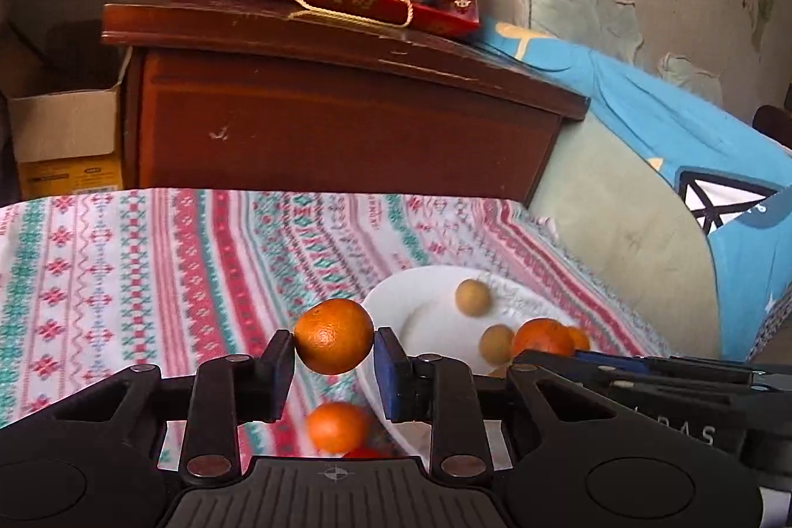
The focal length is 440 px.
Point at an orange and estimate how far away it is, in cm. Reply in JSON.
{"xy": [335, 333], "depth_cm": 15.1}
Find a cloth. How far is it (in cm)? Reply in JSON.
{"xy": [63, 291], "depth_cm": 23.9}
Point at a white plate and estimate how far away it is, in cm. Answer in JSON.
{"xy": [412, 301], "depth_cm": 30.2}
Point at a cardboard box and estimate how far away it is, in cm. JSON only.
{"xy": [63, 123], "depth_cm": 37.1}
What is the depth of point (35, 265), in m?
0.245
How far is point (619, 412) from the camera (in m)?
0.066
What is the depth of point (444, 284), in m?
0.327
